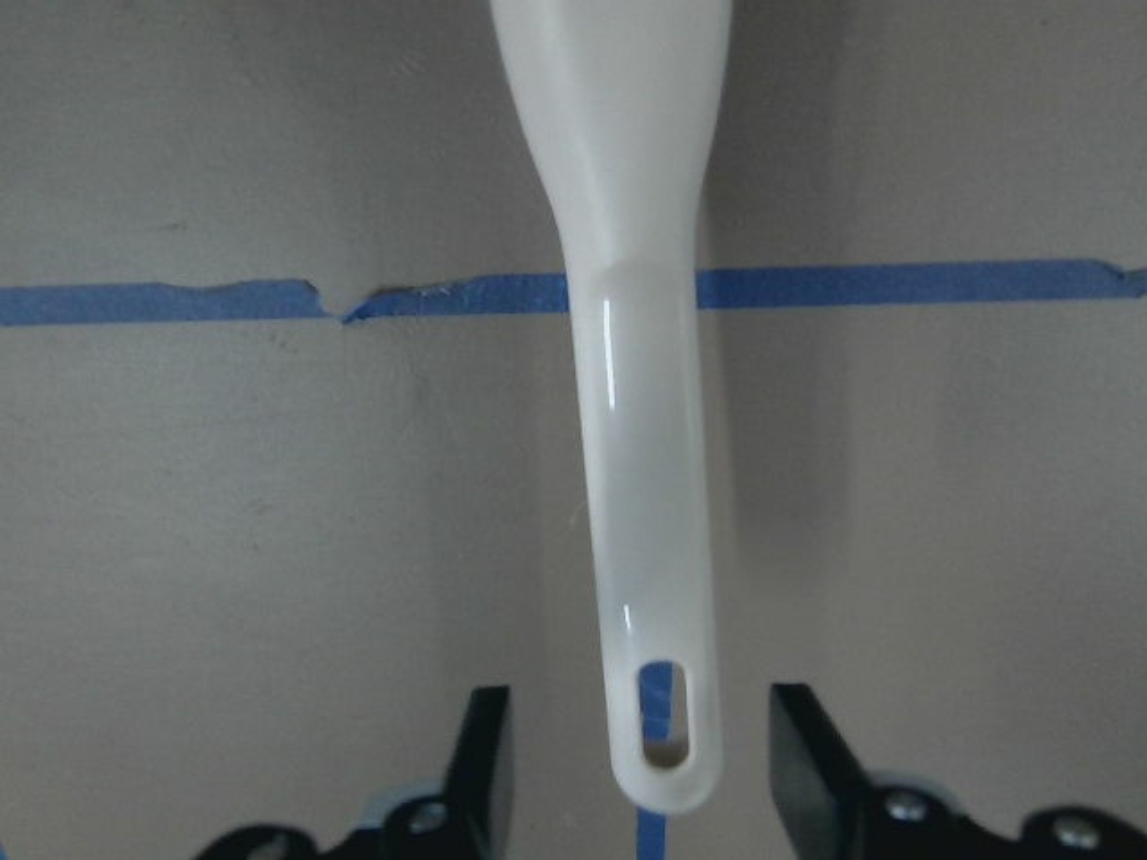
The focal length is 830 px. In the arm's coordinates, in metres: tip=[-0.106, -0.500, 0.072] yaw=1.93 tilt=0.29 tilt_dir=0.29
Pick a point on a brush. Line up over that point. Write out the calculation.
Brush: at (649, 484)
Where the gripper would land: (639, 732)
Gap right in the image ≈ 0.002 m
Gap up in the image ≈ 0.048 m
Image right, in the arm's axes = (cos(yaw), sin(yaw)) = (cos(1.93), sin(1.93)) = (-0.352, 0.936)
Image up, in the arm's axes = (-sin(yaw), cos(yaw)) = (-0.936, -0.352)
Move = gap right · image right + gap up · image up = 0.002 · (-0.352, 0.936) + 0.048 · (-0.936, -0.352) = (-0.046, -0.015) m
Goal = tip + move = (-0.106, -0.500) + (-0.046, -0.015) = (-0.152, -0.515) m
Distance to move = √((-0.046)² + (-0.015)²) = 0.048 m
Already lined up (within 0.02 m)? 0.048 ≥ 0.02, so no
